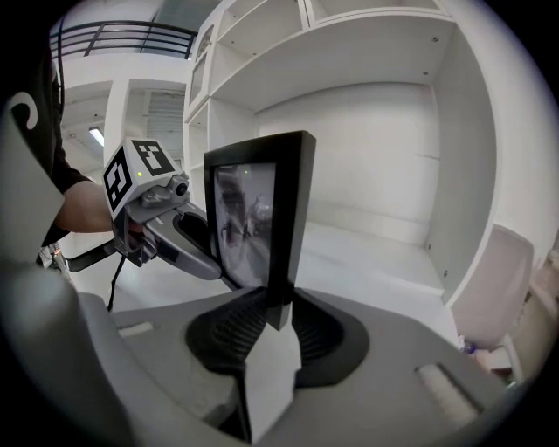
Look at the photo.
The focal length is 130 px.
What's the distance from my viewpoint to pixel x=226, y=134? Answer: 456 mm
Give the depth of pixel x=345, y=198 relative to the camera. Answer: 417 mm
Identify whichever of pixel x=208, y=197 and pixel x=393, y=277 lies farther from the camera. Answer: Pixel x=393, y=277
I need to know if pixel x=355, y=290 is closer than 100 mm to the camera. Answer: No
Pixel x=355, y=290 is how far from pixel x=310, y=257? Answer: 123 mm
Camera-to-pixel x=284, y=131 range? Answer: 493 mm
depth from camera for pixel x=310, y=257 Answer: 300 mm
